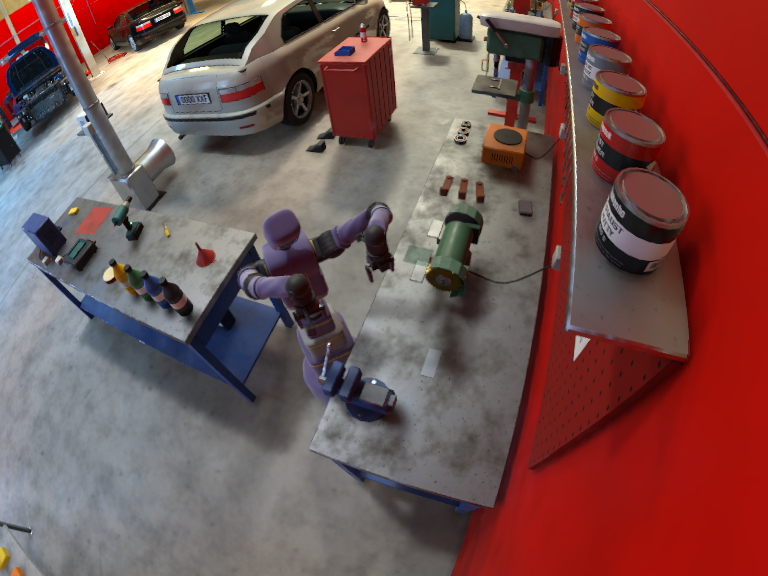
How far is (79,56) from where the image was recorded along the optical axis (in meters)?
9.92

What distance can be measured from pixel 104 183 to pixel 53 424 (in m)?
3.28

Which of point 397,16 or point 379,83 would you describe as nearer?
point 379,83

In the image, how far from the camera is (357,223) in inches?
52.43

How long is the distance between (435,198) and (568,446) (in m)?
1.51

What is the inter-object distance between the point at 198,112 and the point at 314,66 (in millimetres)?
1419

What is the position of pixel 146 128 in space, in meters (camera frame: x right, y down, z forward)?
(-3.637, -2.443, 4.856)

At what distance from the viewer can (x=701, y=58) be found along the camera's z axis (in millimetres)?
352

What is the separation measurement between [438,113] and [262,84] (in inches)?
76.90

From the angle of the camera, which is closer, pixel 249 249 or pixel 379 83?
pixel 249 249

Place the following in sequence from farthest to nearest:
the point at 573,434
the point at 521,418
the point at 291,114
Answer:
1. the point at 291,114
2. the point at 521,418
3. the point at 573,434

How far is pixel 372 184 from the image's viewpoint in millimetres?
3418

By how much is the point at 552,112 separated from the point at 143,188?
4072 millimetres

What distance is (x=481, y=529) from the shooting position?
134.9 centimetres

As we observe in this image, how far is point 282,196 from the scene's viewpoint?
3.44 meters

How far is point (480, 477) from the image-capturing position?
1.18m

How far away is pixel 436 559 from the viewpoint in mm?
1705

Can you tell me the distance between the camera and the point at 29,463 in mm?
2031

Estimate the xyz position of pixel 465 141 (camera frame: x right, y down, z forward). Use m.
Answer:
(0.495, -0.890, 2.219)

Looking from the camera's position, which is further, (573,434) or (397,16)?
(397,16)

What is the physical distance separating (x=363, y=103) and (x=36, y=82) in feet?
32.39

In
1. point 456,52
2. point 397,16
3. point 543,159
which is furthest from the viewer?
point 397,16

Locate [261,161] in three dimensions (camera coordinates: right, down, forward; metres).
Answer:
(-1.292, -1.334, 3.828)
